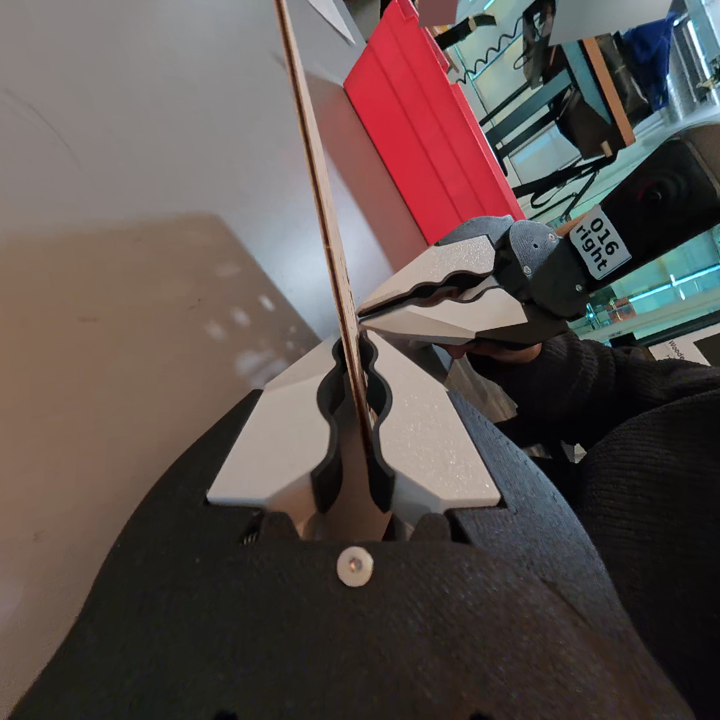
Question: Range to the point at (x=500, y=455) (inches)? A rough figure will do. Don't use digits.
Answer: Three inches

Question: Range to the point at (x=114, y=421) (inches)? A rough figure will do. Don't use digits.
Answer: Four inches

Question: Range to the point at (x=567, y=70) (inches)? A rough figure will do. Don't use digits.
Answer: Forty-nine inches

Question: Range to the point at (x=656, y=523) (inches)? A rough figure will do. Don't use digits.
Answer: Eight inches

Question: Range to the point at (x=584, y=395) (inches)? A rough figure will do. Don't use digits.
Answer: Twelve inches

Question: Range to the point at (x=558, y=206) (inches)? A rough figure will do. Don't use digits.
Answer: Ninety-five inches

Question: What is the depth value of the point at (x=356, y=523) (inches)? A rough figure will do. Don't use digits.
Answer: Six inches

